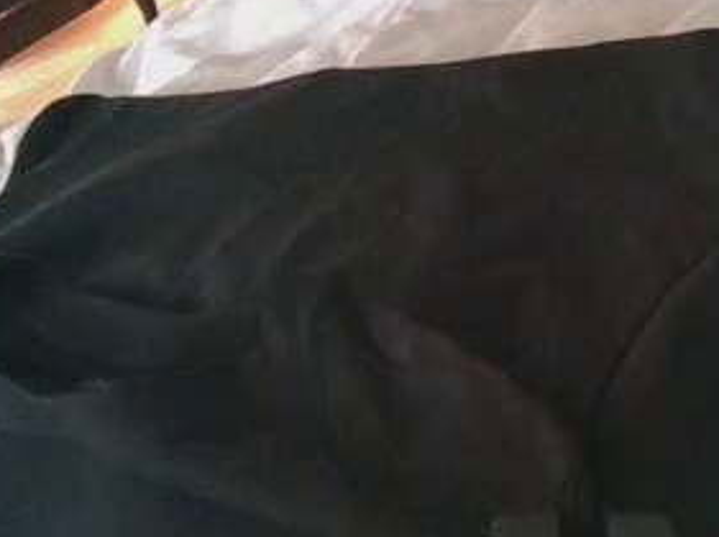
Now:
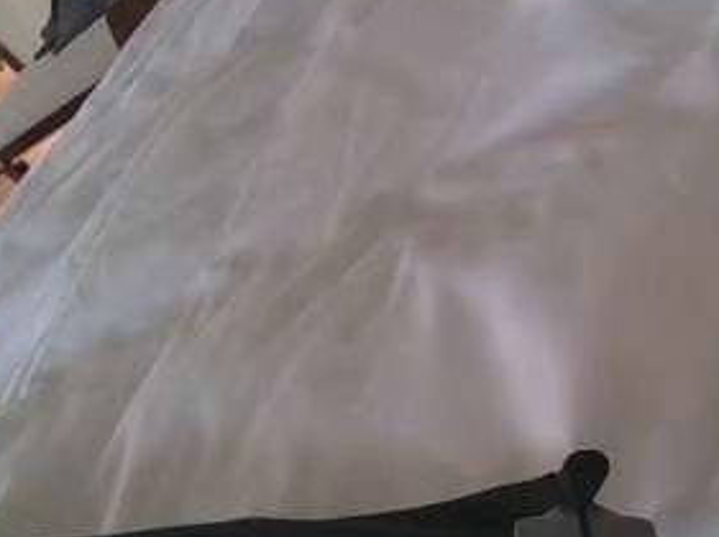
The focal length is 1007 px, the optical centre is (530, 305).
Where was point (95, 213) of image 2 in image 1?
out of view
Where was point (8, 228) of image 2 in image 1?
out of view
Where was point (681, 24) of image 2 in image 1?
out of view
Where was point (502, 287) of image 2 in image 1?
out of view
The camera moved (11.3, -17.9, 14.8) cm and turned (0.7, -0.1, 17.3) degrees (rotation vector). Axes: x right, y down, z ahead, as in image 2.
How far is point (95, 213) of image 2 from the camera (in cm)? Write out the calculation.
In image 1: out of view, so can't triangulate
Depth by eye ≈ 60.9 cm
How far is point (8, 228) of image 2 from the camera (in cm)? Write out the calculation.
In image 1: out of view, so can't triangulate
Depth by eye ≈ 71.5 cm
